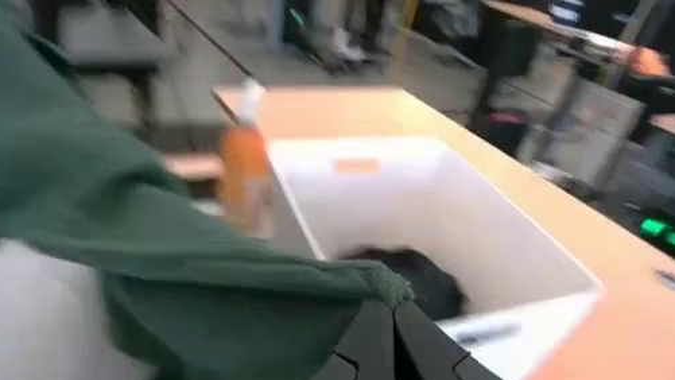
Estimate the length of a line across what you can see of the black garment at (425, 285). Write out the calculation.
Actual size ≈ 18.5 cm
Edge pixels: (371, 248), (463, 311)
Size in the image = √((463 - 371)² + (311 - 248)²) = 112 px
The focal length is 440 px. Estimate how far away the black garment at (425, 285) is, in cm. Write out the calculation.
Distance from the camera = focal length × actual size / size in the image = 440 × 18.5 / 112 = 72.7 cm
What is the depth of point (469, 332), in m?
0.41
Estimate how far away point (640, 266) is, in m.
0.92
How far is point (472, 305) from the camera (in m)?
0.67
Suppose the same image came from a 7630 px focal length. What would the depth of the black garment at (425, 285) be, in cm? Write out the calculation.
Distance from the camera = focal length × actual size / size in the image = 7630 × 18.5 / 112 = 1260.3 cm
